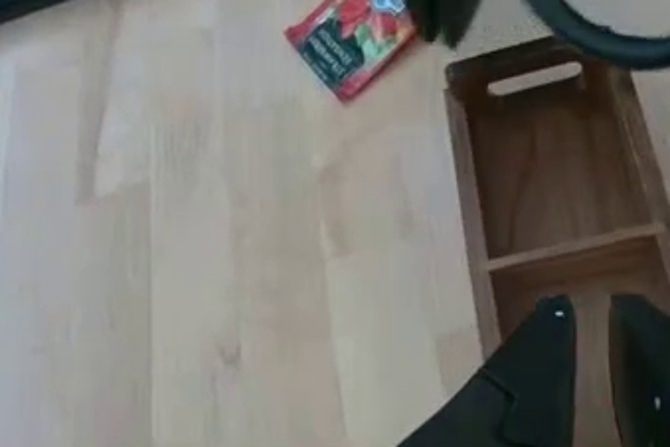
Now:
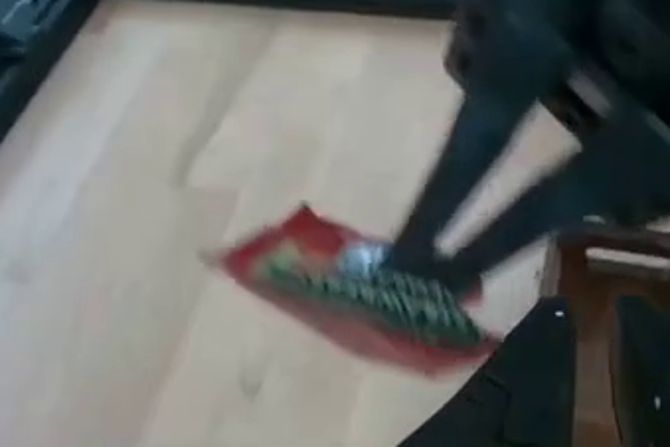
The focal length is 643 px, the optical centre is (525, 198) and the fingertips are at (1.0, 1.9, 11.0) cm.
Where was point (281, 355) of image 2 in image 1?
[248, 311]
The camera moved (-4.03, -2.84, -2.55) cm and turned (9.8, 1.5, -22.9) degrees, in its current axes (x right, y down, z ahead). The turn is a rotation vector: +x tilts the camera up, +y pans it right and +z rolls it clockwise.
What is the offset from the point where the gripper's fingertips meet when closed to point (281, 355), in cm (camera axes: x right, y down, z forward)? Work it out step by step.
Match in image 1: (248, 311)
Lens distortion: small
Corrected for the turn = (248, 311) rotated by (-9.8, -1.5, 22.9) degrees = (174, 300)
Disparity in x = 174 - 281 = -107 px
Pixels from centre = 174 - 525 = -351 px
Depth = (focal length * move right - pixels from centre * move ahead) / disparity = (643 * (-4.03) - (-351) * (-2.55)) / (-107) = (-2591.29 - 895.05) / (-107) = -3486.34 / (-107) = 32.6 cm
Right of the camera = (x - centre x) * depth / focal length = (281 - 525) * 32.6 / 643 = -12.4 cm
Down from the camera = (y - centre y) * depth / focal length = (355 - 198) * 32.6 / 643 = 8.0 cm
From the fingertips = (right, down, depth) - fingertips = (-12.4, 8.0, 32.6) - (1.0, 1.9, 11.0) = (-13.4, 6.1, 21.6) cm
Would closing now pinch that exact spot? no
